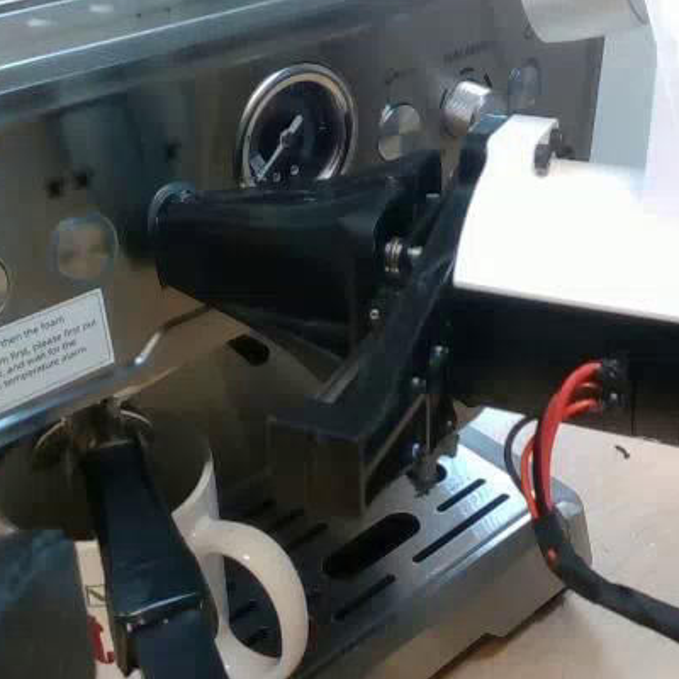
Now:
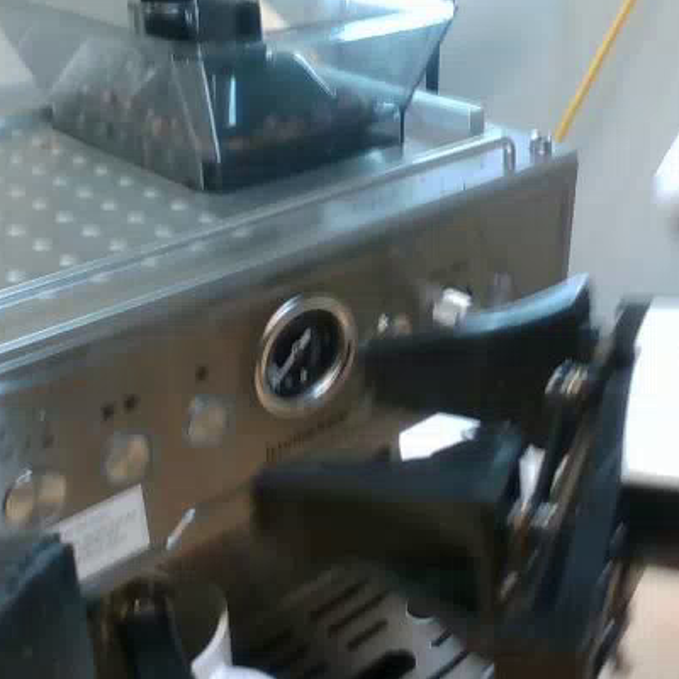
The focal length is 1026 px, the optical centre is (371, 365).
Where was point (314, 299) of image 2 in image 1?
[306, 71]
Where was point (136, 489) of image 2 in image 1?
[95, 294]
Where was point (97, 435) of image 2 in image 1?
[43, 217]
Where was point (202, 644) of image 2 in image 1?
[184, 493]
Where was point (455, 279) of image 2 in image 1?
[472, 64]
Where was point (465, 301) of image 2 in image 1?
[483, 93]
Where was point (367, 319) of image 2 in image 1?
[368, 105]
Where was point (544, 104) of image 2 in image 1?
out of view
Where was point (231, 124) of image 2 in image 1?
out of view
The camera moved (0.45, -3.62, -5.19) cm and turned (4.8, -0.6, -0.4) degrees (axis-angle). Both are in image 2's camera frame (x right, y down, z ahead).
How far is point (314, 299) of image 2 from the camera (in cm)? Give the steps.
Same point in image 1: (306, 71)
Lens distortion: small
With the camera's turn undone = (306, 71) rotated by (-4.8, 0.6, 0.4) degrees = (320, 162)
Parallax in y = 162 - 299 = -137 px
Pixels from centre = 162 - 365 = -203 px
Depth = (focal length * move down - pixels from centre * move ahead) / parallax = (1026 * (-3.62) - (-203) * (-5.19)) / (-137) = (-3714.12 - 1053.57) / (-137) = -4767.69 / (-137) = 34.8 cm
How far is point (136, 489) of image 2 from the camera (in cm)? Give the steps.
Same point in image 1: (95, 294)
Lens distortion: small
With the camera's turn undone = (95, 294) rotated by (-4.8, 0.6, 0.4) degrees = (107, 378)
Parallax in y = 378 - 489 = -111 px
Pixels from centre = 378 - 365 = 13 px
Depth = (focal length * move down - pixels from centre * move ahead) / parallax = (1026 * (-3.62) - 13 * (-5.19)) / (-111) = (-3714.12 - (-67.47)) / (-111) = -3646.65 / (-111) = 32.9 cm
